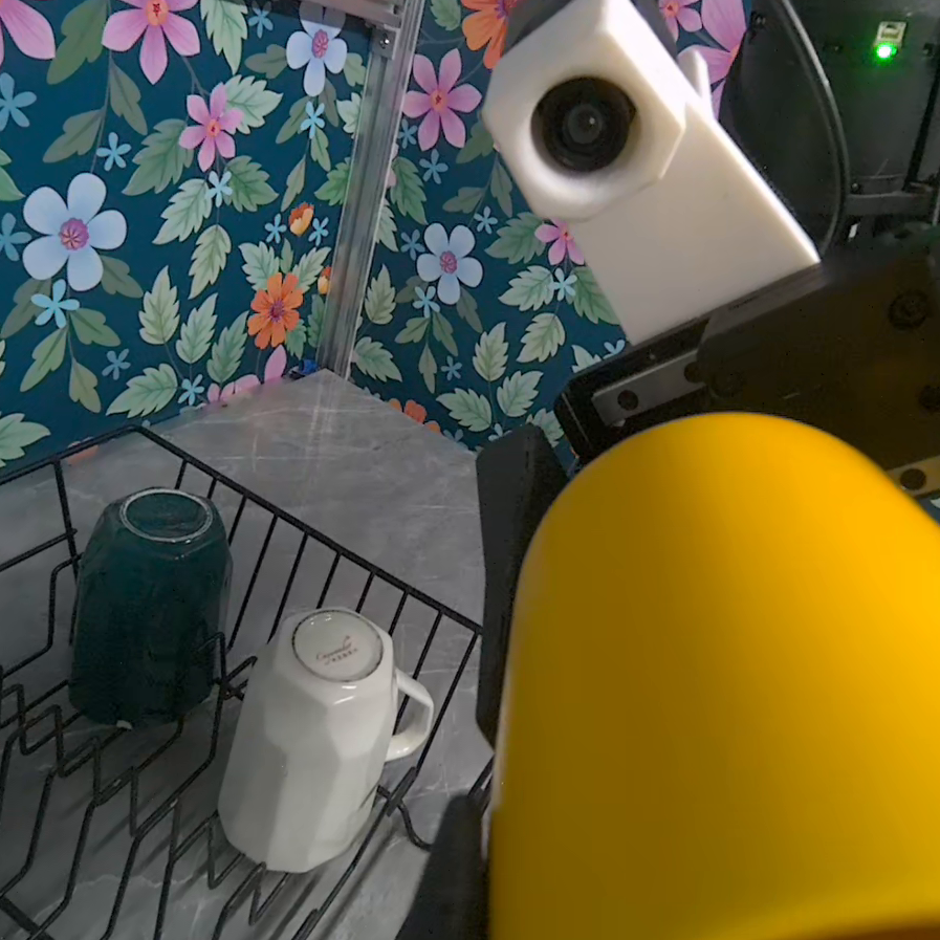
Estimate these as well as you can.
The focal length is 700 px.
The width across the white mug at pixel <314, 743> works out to 8.5 cm.
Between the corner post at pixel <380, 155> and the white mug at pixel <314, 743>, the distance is 66.4 cm.
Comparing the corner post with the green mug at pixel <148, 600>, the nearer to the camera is the green mug.
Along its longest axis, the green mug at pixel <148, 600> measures 13.1 cm.
